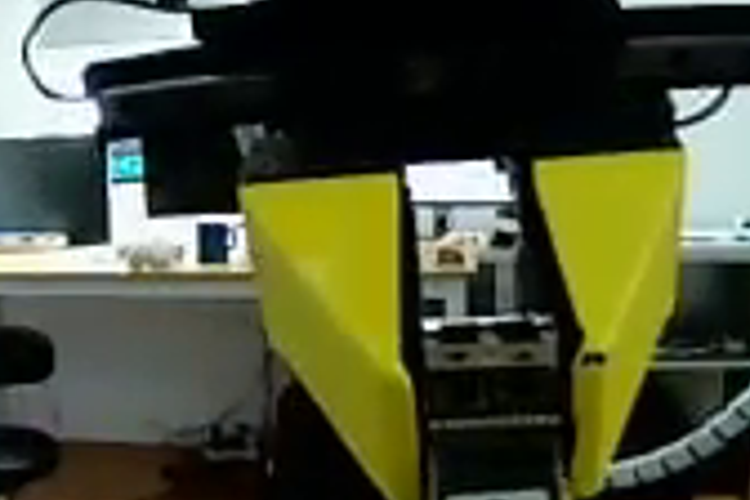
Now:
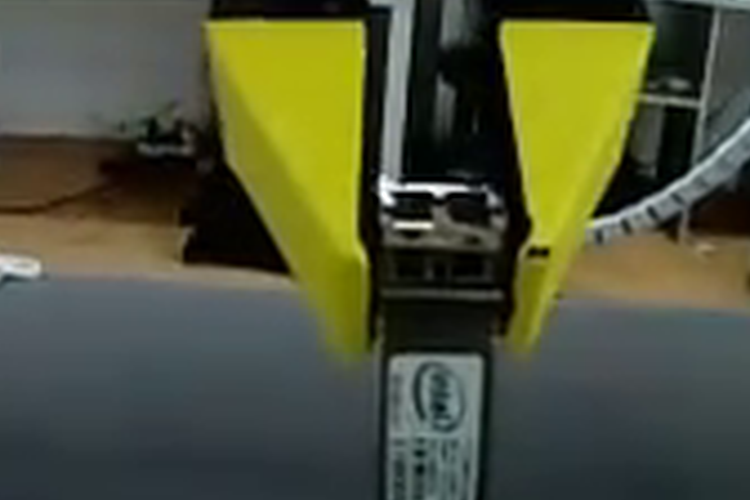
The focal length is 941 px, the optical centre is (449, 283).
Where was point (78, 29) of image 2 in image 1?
[136, 334]
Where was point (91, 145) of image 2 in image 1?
[155, 451]
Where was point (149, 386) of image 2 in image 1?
out of view
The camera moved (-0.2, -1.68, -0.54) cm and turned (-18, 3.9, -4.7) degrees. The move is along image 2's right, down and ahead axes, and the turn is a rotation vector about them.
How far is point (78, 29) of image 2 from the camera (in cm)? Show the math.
Match in image 1: (136, 334)
Lens distortion: too large to triangulate
Depth ≈ 277.1 cm
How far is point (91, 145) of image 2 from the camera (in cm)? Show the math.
Match in image 1: (155, 451)
Lens distortion: too large to triangulate
Depth ≈ 296.8 cm
